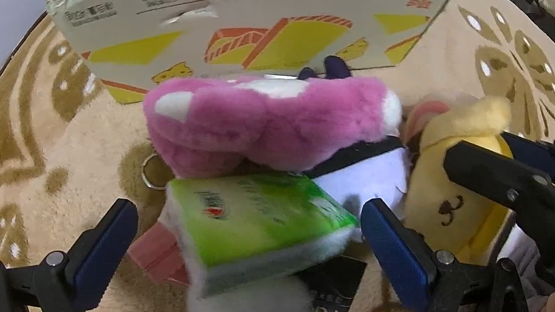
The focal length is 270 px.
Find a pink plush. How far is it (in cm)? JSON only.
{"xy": [262, 124], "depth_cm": 10.3}
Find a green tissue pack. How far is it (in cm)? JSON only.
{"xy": [258, 226], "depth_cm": 9.3}
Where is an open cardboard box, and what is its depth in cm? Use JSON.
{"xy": [253, 16], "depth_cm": 13.0}
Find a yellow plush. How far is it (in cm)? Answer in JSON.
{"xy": [434, 189], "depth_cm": 10.5}
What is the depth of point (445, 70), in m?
0.211
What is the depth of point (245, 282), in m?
0.086
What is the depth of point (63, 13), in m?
0.093
